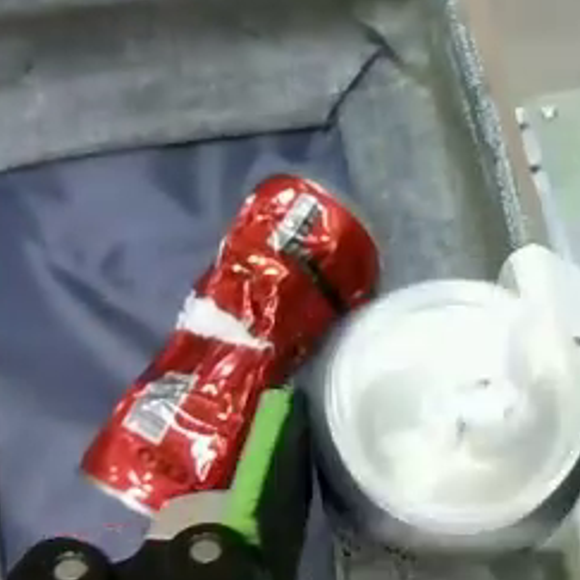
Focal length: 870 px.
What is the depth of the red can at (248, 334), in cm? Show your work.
Real size ≈ 12.6 cm
Opposite edges: (134, 507), (338, 201)
Size in the image = √((338 - 134)² + (507 - 201)²) = 368 px
Distance from the camera = focal length × real size / size in the image = 870 × 12.6 / 368 = 29.8 cm
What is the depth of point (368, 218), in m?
0.35
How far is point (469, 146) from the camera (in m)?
0.30
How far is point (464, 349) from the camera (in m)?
0.16
